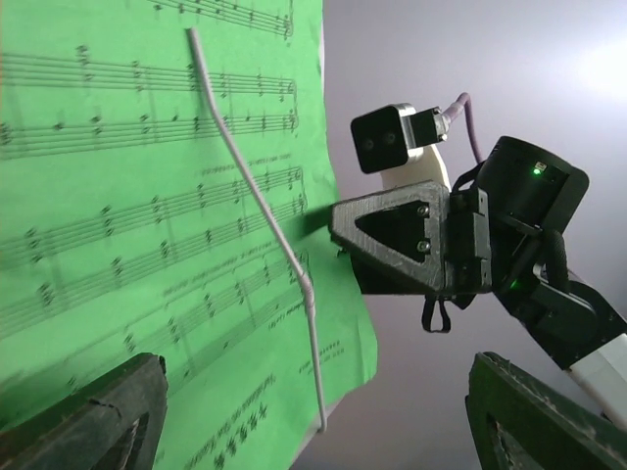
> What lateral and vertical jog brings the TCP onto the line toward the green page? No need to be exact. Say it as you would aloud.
six centimetres to the left, then one centimetre up
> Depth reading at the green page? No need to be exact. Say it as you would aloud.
thirteen centimetres
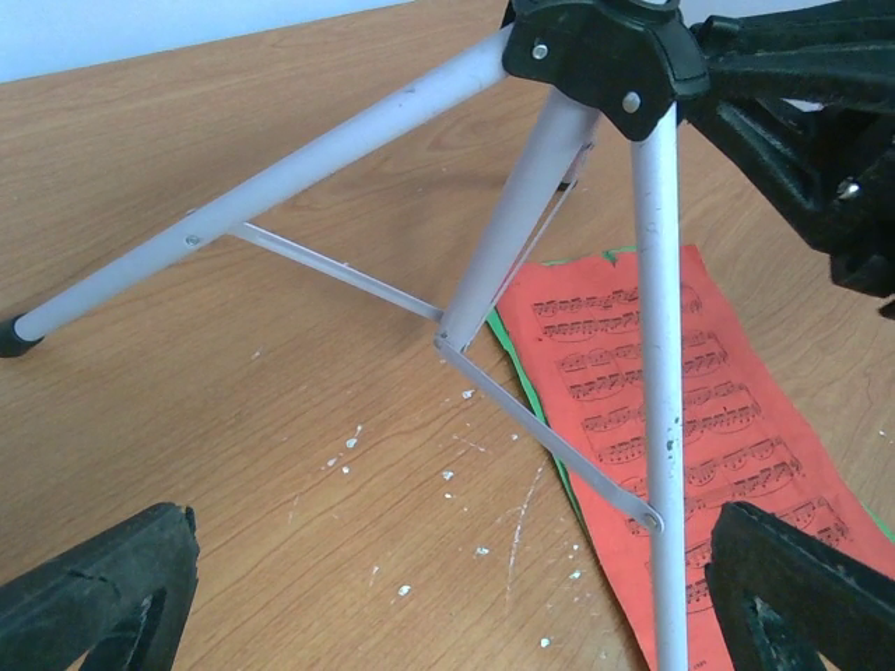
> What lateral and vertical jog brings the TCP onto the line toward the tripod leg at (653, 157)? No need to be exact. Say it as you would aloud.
six centimetres to the right, then five centimetres up
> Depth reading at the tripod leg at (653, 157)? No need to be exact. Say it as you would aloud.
seventeen centimetres
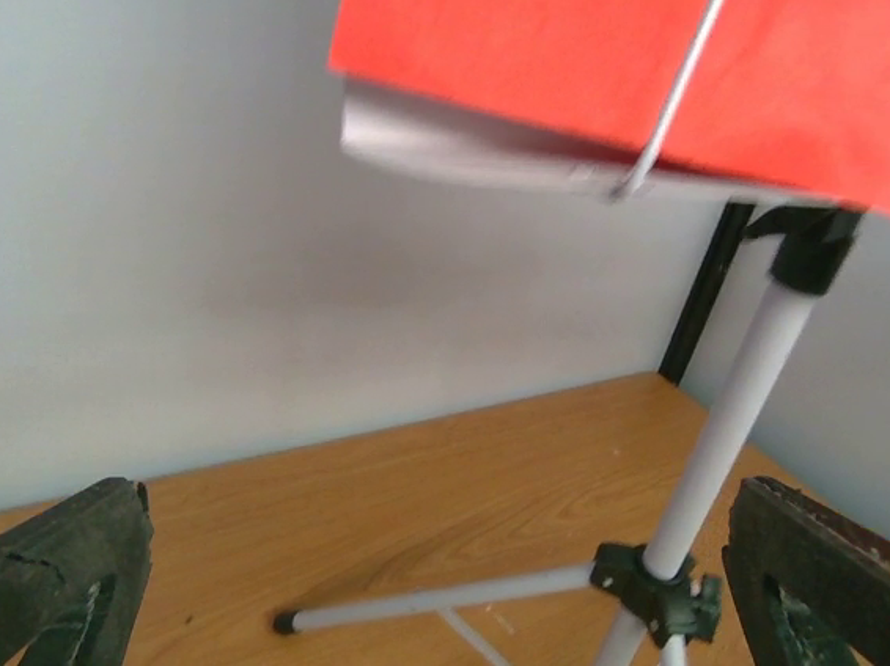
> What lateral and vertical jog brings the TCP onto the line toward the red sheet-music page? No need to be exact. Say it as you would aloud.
three centimetres to the right, then seven centimetres up
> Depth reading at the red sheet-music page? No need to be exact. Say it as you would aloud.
fifteen centimetres
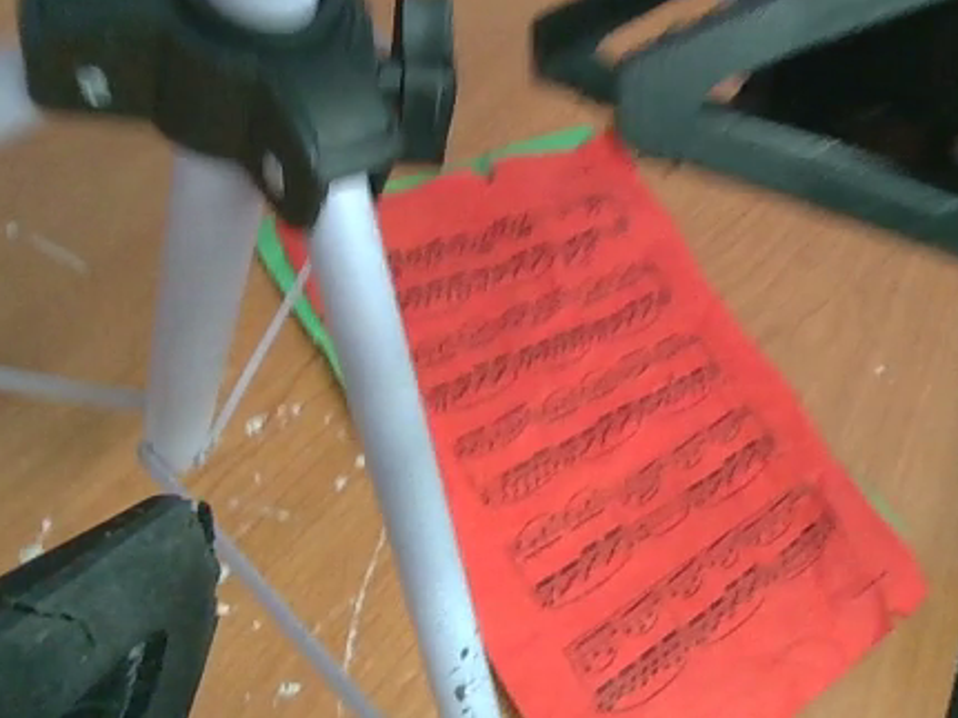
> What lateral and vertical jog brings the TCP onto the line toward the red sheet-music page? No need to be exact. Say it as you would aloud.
three centimetres to the right, then twenty-two centimetres down
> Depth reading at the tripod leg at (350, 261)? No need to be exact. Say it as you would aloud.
twelve centimetres
